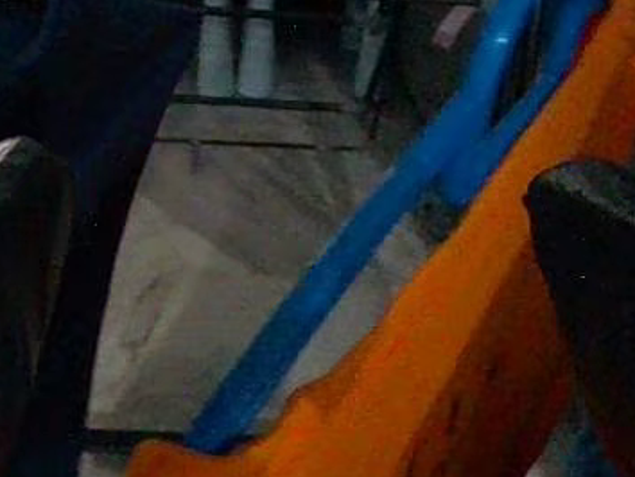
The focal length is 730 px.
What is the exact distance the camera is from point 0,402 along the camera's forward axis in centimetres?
7.4

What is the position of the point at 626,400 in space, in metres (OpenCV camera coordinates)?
(0.034, 0.018, 0.086)

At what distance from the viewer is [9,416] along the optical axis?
0.077 metres

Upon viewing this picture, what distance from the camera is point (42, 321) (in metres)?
0.089

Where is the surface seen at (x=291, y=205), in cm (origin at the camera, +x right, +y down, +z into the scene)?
(-4.0, -5.1, 109.0)

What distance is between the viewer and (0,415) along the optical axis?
7.4 cm

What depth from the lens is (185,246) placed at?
1015 millimetres

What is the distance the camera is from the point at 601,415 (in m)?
0.092

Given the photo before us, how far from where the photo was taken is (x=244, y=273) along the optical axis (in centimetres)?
99.4

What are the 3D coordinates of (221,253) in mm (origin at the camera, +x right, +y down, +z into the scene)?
(-135, 21, 1012)

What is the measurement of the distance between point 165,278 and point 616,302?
91.9 cm

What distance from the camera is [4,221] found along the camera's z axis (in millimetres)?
73

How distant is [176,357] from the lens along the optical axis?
0.896 metres
